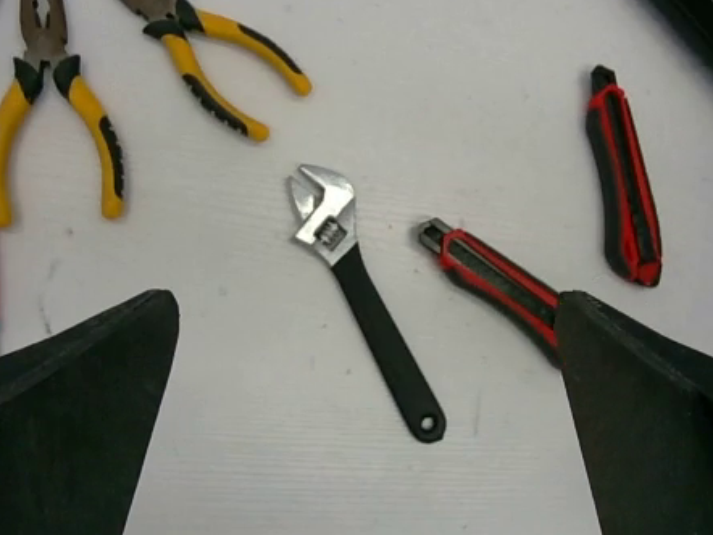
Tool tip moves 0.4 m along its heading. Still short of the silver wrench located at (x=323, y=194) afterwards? No.
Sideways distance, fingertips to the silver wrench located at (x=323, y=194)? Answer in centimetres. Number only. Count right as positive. -3.5
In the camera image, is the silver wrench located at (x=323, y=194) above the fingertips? Yes.
